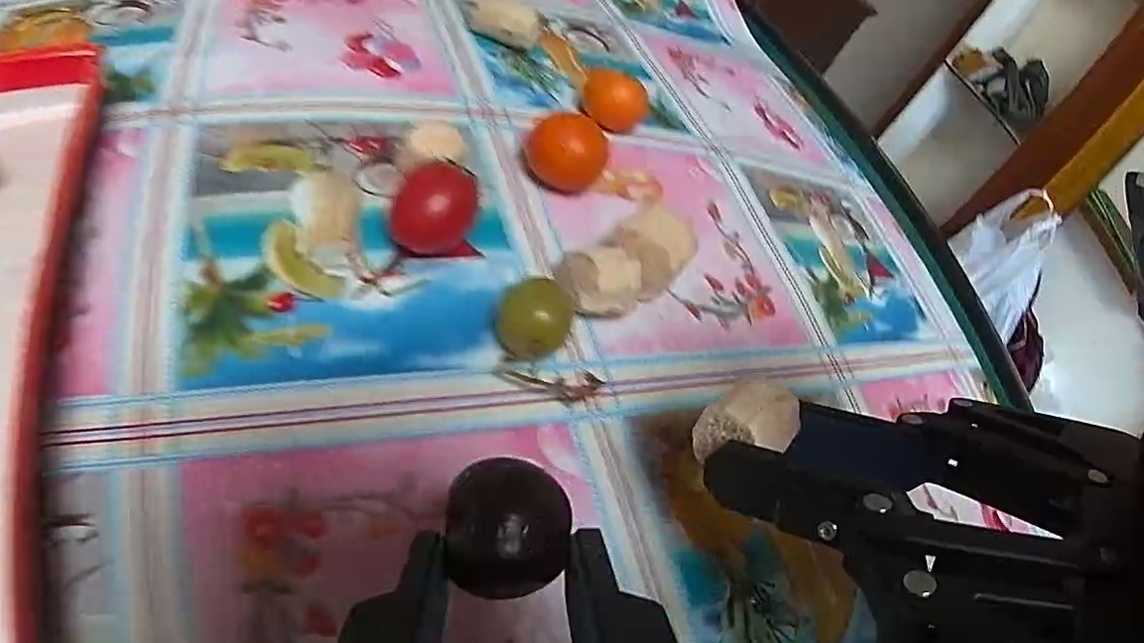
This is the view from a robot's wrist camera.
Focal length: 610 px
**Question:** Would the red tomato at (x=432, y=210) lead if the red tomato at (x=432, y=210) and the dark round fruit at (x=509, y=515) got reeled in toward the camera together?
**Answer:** No

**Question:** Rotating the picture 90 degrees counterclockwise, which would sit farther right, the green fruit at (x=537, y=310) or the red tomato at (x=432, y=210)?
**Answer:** The green fruit

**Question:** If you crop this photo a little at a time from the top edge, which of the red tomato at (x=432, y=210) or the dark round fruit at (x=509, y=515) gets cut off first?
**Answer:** The red tomato

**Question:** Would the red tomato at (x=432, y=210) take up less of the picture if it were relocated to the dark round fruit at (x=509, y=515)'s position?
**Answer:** No

